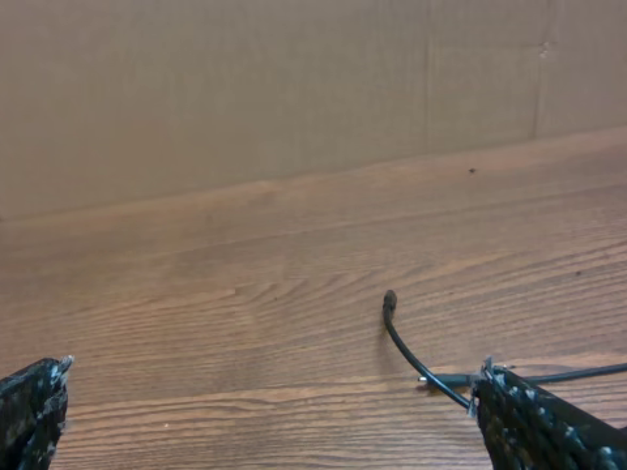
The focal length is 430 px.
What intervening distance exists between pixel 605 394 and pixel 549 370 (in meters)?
0.030

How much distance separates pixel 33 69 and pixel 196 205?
0.914 ft

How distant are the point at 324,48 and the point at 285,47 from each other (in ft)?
0.163

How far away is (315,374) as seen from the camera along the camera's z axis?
0.305 metres

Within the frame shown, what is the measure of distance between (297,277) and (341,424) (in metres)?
0.162

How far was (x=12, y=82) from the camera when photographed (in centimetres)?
53.4

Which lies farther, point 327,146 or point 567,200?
point 327,146

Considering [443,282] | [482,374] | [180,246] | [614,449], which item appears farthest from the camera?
[180,246]

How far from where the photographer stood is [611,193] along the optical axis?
0.460 m

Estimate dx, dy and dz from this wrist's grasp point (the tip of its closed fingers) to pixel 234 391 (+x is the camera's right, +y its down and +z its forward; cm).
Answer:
(-4.8, 7.8, 20.5)

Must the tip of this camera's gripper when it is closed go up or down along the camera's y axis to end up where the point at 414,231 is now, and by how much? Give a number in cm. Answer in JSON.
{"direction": "up", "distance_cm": 3.7}

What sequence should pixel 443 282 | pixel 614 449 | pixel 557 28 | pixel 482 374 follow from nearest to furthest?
pixel 614 449
pixel 482 374
pixel 443 282
pixel 557 28

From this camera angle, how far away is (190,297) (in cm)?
40.1

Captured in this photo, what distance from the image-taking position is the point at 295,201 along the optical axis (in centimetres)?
54.2

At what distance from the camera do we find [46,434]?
82 millimetres

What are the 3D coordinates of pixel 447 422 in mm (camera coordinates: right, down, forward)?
(81, 114, 263)

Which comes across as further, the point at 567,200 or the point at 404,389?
the point at 567,200

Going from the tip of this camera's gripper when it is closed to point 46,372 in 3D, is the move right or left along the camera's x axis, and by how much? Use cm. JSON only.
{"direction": "left", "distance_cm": 4.6}

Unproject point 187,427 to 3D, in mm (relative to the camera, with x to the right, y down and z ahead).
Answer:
(-85, 130, 278)

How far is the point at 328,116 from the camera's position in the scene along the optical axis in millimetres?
583

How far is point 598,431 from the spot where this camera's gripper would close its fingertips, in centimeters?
5.9

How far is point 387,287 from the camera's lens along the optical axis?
377mm

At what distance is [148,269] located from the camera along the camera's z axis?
0.451 meters

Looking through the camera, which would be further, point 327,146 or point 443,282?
point 327,146

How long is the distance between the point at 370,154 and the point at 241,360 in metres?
0.384

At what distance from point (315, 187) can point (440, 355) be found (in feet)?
1.028

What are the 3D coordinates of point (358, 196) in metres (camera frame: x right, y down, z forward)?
(0.054, -0.047, 0.530)
